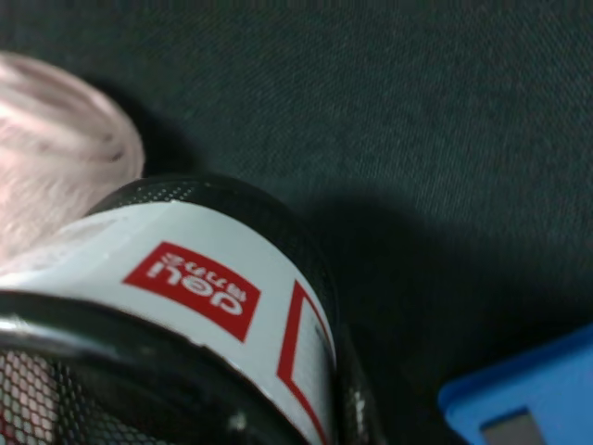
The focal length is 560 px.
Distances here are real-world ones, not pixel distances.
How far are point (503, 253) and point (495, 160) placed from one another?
38 millimetres

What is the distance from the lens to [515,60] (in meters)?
0.221

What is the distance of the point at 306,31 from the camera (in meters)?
0.228

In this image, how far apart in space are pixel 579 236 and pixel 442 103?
77 millimetres

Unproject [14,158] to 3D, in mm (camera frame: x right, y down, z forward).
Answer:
(-90, -20, 181)

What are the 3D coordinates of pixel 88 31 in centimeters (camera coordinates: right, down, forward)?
(-8.7, -8.0, 23.7)

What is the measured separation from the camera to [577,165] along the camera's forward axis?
22.4 centimetres

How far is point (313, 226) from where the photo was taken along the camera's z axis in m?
0.239

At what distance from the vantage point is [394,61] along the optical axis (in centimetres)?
22.6

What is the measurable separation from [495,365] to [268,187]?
0.115 metres

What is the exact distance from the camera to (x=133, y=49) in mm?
237

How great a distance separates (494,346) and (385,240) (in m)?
0.063

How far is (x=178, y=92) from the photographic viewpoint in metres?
0.237

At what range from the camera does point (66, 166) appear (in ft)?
0.622
